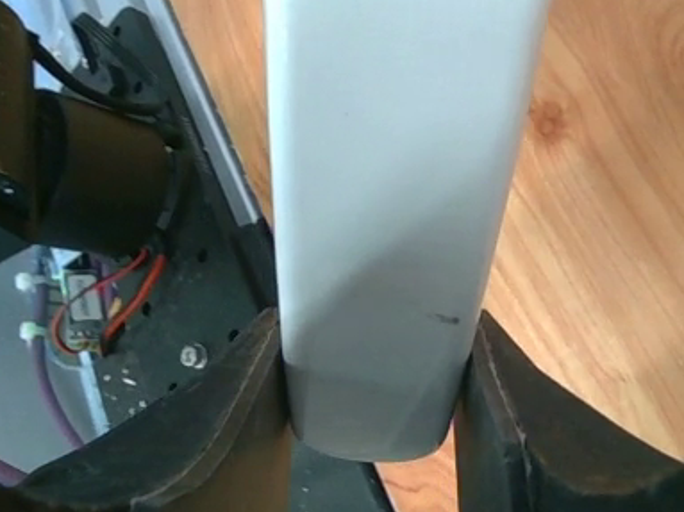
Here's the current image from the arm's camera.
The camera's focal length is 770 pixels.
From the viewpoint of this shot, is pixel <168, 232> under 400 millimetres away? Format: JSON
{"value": true}
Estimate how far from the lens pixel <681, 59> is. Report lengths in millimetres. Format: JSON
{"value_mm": 220}
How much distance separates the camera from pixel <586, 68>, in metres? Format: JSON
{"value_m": 0.24}
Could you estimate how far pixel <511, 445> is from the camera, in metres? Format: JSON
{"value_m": 0.08}
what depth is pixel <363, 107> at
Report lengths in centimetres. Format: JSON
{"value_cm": 8}
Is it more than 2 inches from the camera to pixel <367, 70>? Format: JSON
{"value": true}
